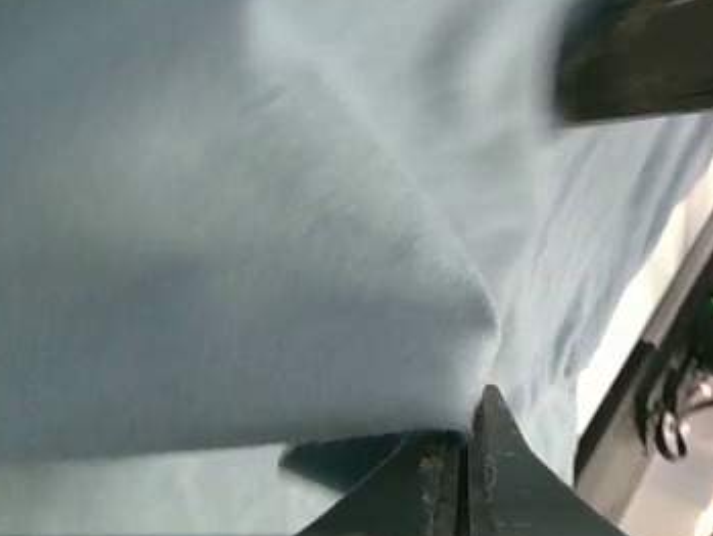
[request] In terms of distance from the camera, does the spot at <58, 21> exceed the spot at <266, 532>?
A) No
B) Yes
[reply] A
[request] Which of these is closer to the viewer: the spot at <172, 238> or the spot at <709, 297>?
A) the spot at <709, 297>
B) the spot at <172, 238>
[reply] B
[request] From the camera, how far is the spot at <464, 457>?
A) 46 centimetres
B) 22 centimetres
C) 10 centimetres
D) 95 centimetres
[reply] C
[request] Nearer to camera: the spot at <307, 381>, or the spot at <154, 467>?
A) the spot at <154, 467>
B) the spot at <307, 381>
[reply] B
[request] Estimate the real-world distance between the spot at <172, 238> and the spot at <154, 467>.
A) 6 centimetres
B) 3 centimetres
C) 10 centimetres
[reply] A
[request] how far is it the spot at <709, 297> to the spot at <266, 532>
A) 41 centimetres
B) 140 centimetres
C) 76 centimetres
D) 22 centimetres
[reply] A
